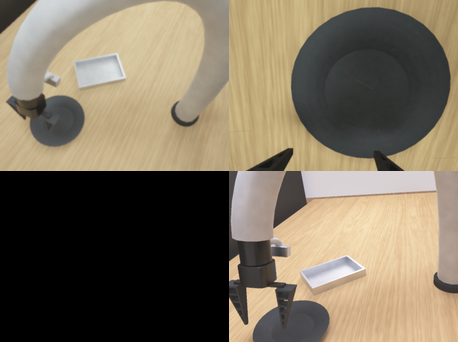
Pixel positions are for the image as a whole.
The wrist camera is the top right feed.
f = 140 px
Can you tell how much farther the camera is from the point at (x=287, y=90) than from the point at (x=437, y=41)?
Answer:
4.1 centimetres behind.
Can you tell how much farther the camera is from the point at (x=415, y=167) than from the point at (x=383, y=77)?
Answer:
3.0 centimetres behind.
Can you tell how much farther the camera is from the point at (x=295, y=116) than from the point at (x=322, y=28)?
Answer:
4.3 centimetres behind.
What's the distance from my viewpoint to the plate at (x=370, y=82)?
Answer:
15.8 centimetres, roughly.
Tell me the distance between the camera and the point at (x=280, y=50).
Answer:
The depth is 16.2 centimetres.
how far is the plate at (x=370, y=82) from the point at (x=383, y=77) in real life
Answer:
Estimated: 1.6 centimetres.
